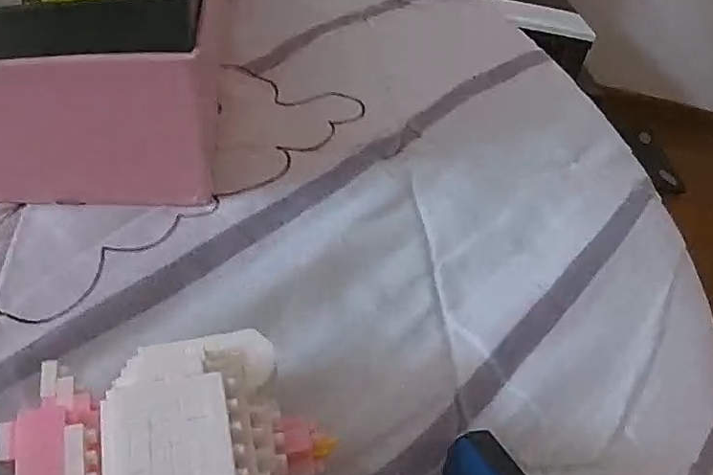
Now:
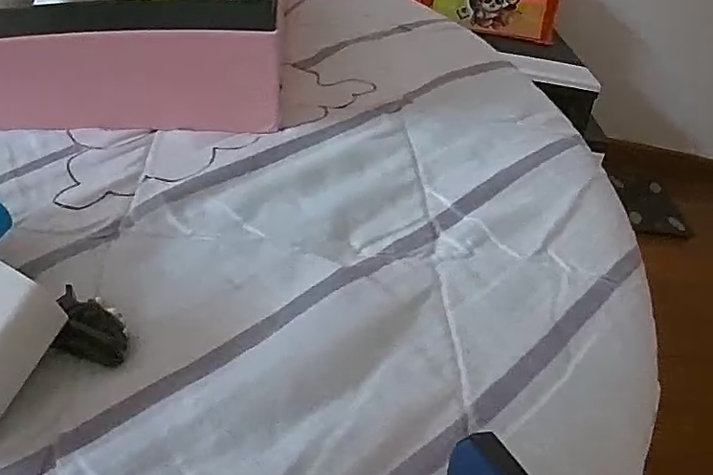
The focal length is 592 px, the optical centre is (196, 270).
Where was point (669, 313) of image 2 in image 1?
hidden
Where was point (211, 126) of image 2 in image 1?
[108, 196]
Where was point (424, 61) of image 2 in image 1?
[433, 58]
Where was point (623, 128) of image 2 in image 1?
[614, 76]
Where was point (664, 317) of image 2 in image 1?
hidden
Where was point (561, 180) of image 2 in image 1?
[641, 280]
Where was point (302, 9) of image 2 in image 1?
out of view
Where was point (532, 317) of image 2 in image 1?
out of view
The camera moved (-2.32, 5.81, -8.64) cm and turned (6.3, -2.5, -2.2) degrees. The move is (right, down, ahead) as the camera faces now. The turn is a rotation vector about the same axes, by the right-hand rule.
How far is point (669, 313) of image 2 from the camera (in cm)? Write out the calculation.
Match in image 1: hidden, so can't triangulate
Depth ≈ 100.7 cm
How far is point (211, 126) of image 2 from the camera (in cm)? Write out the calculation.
Match in image 1: (108, 196)
Lens distortion: small
Without the rotation = (108, 196) rotated by (-6.3, 2.5, 2.2) degrees = (136, 259)
Shift in y = 259 − 126 = 133 px
Pixels from centre = 259 − 270 = -11 px
Depth = (focal length × move down − pixels from centre × move ahead) ÷ shift = (592 × 5.81 − (-11) × (-8.64)) ÷ 133 = (3439.52 − 95.04) ÷ 133 = 3344.48 ÷ 133 = 25.1 cm
